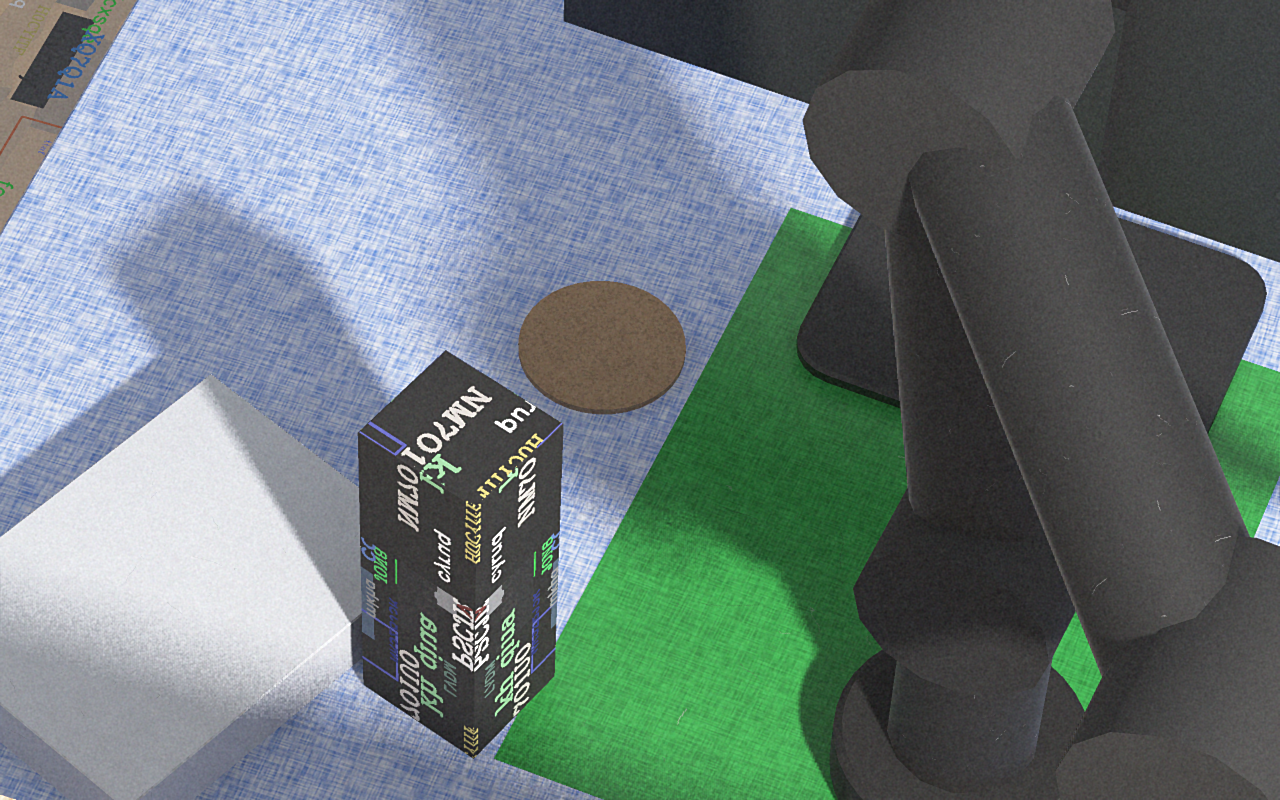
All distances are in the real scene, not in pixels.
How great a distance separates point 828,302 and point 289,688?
383 millimetres

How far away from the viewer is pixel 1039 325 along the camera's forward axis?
171.4 cm

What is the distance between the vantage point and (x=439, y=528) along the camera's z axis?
6.633 feet

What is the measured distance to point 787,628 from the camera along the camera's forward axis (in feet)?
7.225

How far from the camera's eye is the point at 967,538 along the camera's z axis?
1.950 m

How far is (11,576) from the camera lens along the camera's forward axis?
7.086 feet

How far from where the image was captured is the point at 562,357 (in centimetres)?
230.4

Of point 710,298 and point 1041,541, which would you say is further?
point 710,298

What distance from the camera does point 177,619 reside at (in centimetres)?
214.7

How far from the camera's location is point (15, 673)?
6.965 ft

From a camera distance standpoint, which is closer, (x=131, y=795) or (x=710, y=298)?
(x=131, y=795)

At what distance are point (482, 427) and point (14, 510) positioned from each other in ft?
1.081

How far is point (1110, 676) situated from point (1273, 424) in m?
0.653

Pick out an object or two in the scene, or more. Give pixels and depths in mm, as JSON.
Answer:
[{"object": "box", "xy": [459, 551], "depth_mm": 2023}]

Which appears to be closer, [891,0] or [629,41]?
[891,0]

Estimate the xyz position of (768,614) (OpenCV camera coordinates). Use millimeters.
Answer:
(65, 108, 2207)

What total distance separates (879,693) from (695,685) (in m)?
0.099

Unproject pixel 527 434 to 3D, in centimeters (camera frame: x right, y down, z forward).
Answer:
(-5.2, 1.6, 201.6)
